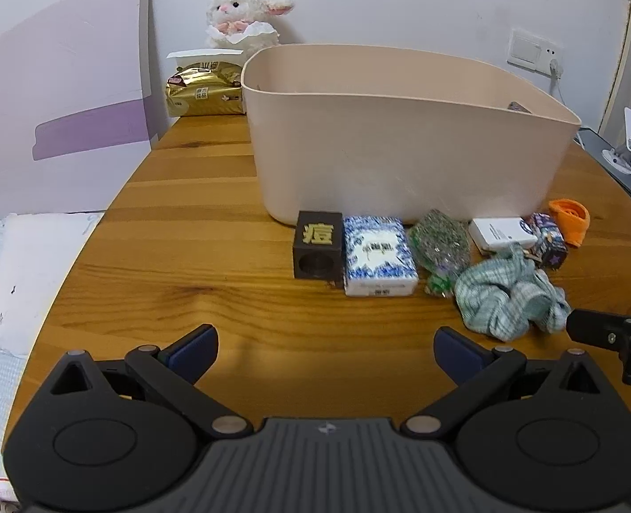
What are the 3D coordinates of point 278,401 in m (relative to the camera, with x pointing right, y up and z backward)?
(-0.021, -0.083, -0.175)

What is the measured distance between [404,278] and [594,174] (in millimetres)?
466

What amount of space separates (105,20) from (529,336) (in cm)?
83.3

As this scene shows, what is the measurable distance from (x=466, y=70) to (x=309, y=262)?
0.332 metres

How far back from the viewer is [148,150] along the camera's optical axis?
0.619 metres

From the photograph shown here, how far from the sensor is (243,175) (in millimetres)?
338

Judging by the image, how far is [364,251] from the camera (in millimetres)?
227

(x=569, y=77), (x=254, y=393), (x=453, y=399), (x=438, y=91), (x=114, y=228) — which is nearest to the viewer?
(x=453, y=399)

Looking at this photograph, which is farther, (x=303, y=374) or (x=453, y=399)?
(x=303, y=374)

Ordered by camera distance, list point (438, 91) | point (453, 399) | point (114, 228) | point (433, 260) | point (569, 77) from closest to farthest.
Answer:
point (453, 399)
point (433, 260)
point (114, 228)
point (438, 91)
point (569, 77)

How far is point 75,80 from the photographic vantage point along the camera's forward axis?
50.1 cm

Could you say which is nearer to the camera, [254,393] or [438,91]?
[254,393]

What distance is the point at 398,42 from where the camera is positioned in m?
0.575

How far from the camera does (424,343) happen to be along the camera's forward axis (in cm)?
20.1

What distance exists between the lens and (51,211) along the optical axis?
69.5 cm

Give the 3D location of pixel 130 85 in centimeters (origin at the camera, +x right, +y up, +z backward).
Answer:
(-37.7, 34.1, -52.7)

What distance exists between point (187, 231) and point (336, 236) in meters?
0.137

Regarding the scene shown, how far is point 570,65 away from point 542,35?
0.418ft

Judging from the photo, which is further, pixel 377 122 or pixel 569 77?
pixel 569 77

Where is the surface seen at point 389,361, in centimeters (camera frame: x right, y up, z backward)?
(4.5, -6.5, -19.3)

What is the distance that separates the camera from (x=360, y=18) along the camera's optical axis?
540 millimetres

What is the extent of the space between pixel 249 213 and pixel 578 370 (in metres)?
0.269

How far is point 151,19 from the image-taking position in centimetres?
50.8
